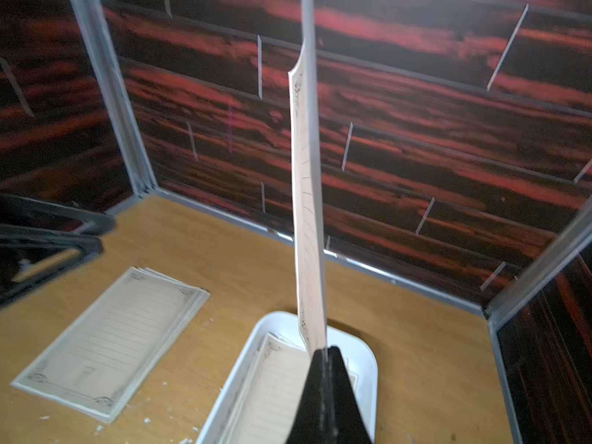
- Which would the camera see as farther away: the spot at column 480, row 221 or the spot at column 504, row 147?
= spot at column 480, row 221
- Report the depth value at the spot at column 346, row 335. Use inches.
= 19.6
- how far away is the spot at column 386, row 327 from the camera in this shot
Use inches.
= 23.2
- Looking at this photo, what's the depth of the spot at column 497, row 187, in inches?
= 18.6
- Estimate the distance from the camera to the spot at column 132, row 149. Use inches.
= 33.2
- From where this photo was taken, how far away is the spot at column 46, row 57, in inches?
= 24.5
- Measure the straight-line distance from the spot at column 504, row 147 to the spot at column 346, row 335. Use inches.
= 18.0
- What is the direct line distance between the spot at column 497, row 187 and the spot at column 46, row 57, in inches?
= 40.6
